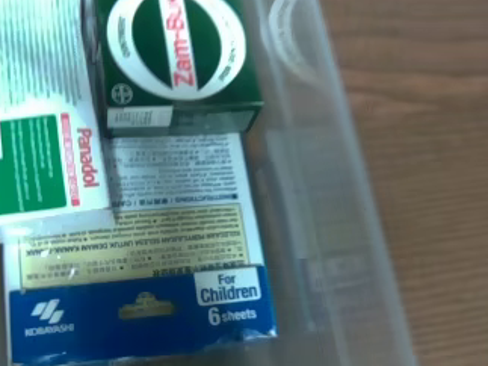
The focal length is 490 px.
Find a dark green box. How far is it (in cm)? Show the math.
Position in the image: (180, 86)
Endpoints: (101, 56), (249, 49)
Apparent span = sqrt((249 - 101)**2 + (56 - 49)**2) = 148 px
Actual span ~ 5.9 cm
Distance = focal length * actual span / apparent span = 490 * 5.9 / 148 = 19.5 cm
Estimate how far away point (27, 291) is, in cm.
18.3
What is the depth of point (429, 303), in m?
0.24
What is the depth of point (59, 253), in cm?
18.8
